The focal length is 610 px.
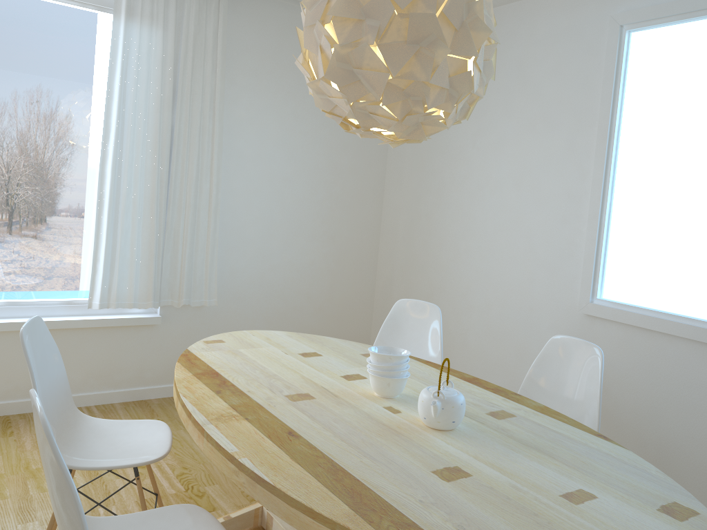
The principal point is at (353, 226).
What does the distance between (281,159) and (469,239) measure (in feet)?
4.64

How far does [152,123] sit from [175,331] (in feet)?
4.40

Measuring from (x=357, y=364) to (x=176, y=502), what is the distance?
41.1 inches

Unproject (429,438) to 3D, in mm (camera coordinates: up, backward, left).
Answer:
(-620, -1786, -221)

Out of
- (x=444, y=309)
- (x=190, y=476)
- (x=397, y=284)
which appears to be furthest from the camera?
(x=397, y=284)

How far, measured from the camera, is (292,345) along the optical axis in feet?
8.93

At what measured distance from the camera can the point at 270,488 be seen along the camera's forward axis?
1.43 meters

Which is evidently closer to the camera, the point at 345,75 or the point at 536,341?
the point at 345,75

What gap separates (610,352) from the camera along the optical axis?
3160 millimetres

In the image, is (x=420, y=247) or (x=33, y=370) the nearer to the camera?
(x=33, y=370)

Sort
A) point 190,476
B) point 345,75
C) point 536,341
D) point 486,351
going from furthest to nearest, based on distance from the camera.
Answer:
point 486,351, point 536,341, point 190,476, point 345,75

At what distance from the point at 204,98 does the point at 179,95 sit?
17cm

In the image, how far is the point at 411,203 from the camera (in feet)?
14.9

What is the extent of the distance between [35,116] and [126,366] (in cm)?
160

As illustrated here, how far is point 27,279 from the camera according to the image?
356cm

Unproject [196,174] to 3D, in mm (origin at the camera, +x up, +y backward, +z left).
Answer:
(327, -3881, 997)

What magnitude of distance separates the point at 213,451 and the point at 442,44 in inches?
49.8

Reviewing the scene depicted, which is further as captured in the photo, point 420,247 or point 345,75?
point 420,247

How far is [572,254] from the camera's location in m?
3.38

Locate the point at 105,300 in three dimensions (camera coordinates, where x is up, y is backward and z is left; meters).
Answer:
(-0.44, -3.63, 1.47)

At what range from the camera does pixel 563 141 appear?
3.46m

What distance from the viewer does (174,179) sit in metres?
3.80

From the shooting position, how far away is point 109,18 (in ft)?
12.0
